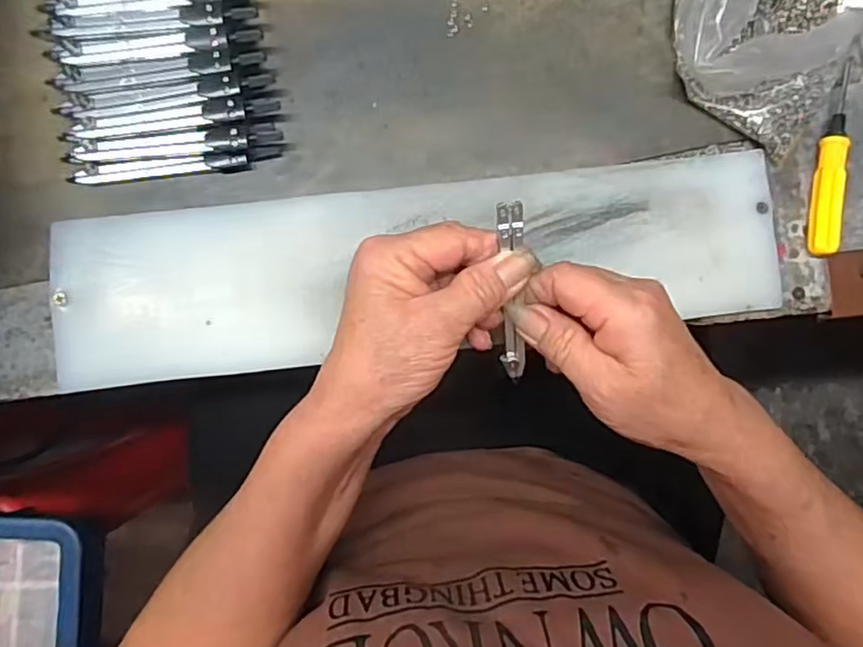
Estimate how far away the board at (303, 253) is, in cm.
34.9
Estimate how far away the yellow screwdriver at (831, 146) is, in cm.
36.7
